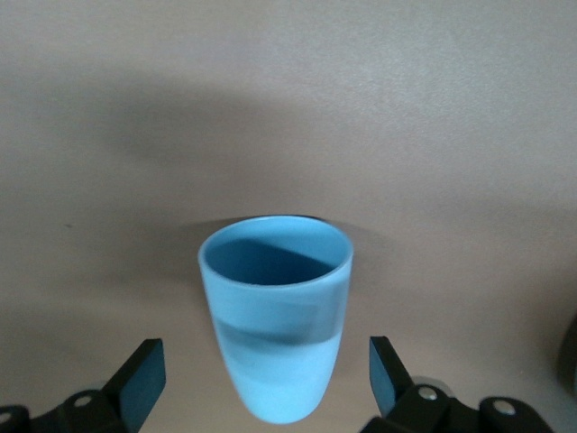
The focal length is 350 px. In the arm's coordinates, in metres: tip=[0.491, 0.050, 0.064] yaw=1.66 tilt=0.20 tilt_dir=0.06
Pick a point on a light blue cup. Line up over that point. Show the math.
Light blue cup: pixel (275, 271)
Going straight down, the gripper lands at: (268, 335)
Error right in the picture: about 0.002 m
Error up in the picture: about 0.006 m
Picture right, in the arm's axes = (cos(yaw), sin(yaw)) = (cos(1.66), sin(1.66)) = (-0.089, 0.996)
Picture up, in the arm's axes = (-sin(yaw), cos(yaw)) = (-0.996, -0.089)
Move = error right * picture right + error up * picture up = 0.002 * (-0.089, 0.996) + 0.006 * (-0.996, -0.089) = (-0.006, 0.001) m
New position = tip + move = (0.491, 0.050) + (-0.006, 0.001) = (0.485, 0.051) m
Distance to move = sqrt((-0.006)^2 + 0.001^2) = 0.006 m
Already lined up (within 0.02 m)? 0.006 < 0.02, so yes
